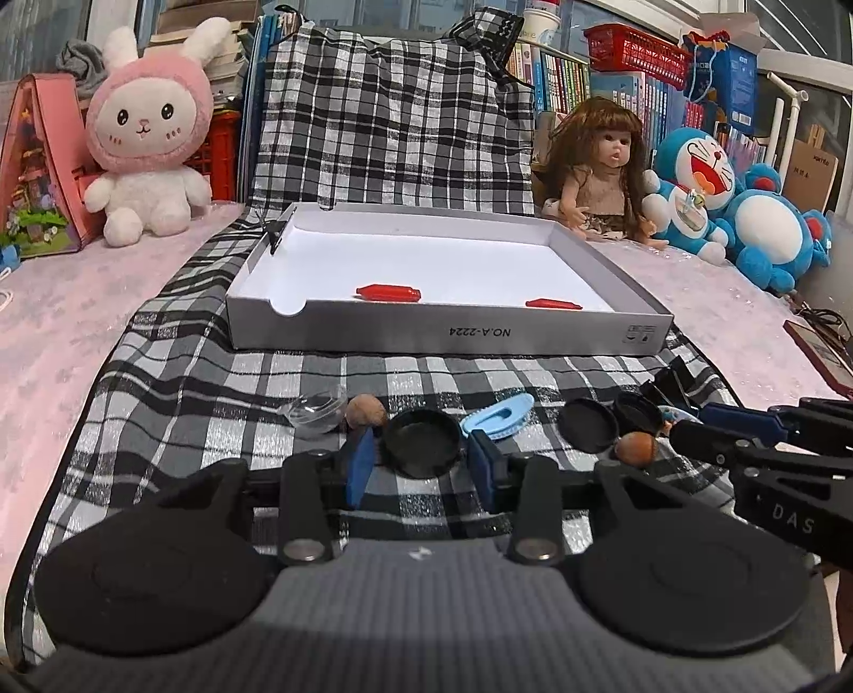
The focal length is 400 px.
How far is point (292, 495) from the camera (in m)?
0.077
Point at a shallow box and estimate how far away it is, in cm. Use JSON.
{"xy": [475, 268], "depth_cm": 35.9}
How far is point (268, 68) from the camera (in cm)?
41.0
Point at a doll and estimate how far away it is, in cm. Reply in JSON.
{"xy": [590, 176], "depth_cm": 52.0}
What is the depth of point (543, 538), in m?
0.063
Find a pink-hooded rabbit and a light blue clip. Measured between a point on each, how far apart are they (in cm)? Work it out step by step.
Pink-hooded rabbit: pixel (152, 109), depth ≈ 30.5 cm
Light blue clip: pixel (501, 419), depth ≈ 18.1 cm
Difference in the image plane ≈ 44.0 cm
Depth difference = 30.5 - 18.1 = 12.4 cm
Total distance = sqrt(difference in the image plane^2 + depth difference^2) = sqrt(44.0^2 + 12.4^2) = 45.7 cm
